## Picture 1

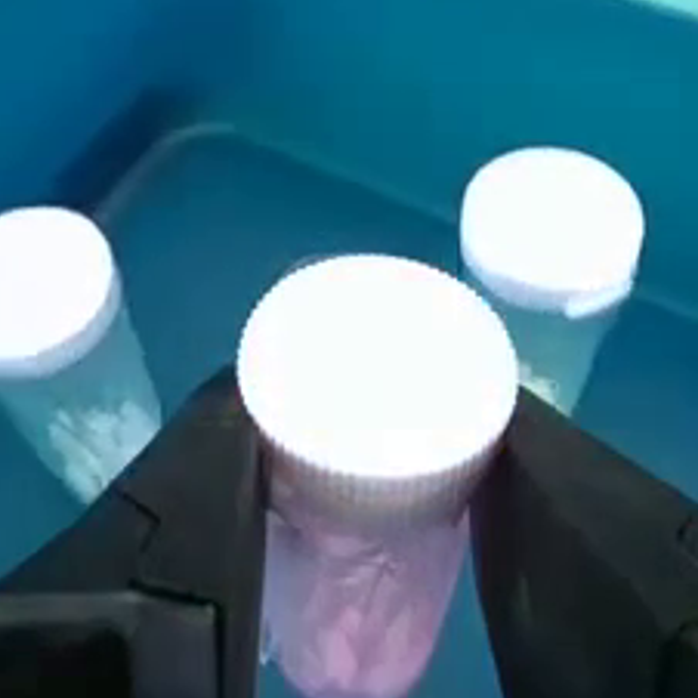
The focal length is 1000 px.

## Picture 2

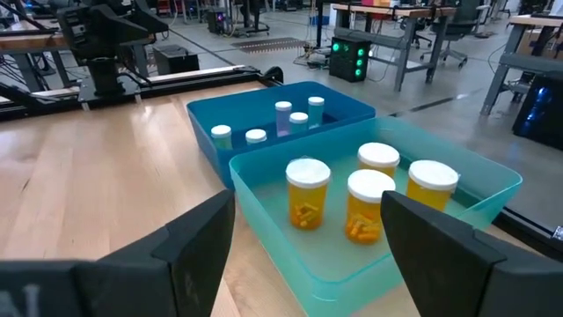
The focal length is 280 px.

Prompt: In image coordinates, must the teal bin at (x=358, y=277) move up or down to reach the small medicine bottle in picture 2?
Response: up

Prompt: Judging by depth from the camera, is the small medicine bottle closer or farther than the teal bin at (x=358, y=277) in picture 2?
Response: farther

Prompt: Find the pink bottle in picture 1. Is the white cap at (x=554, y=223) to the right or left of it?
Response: right

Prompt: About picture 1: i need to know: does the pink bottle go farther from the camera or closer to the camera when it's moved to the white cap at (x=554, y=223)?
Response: farther

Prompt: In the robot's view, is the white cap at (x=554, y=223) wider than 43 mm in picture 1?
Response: no

